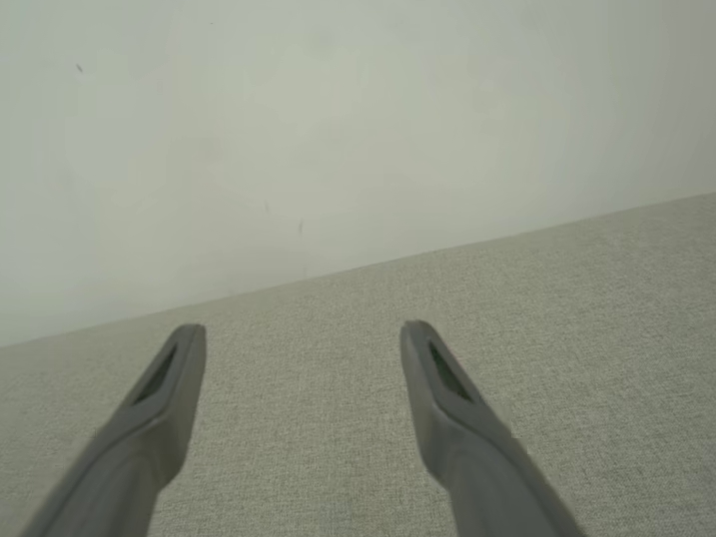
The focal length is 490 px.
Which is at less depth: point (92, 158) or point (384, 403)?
Should be point (384, 403).

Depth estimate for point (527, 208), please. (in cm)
The depth is 59.6 centimeters.

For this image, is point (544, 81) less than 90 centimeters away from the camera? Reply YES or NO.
YES.

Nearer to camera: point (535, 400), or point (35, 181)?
Going with point (535, 400).

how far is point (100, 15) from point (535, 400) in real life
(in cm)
Somewhere around 57.5 centimeters.

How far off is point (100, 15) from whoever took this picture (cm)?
The camera is 53.5 centimeters from point (100, 15).

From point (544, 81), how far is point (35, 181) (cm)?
Around 60.9 centimeters, point to point.

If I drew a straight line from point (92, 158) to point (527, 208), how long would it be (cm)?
Best guess: 52.4 centimeters.

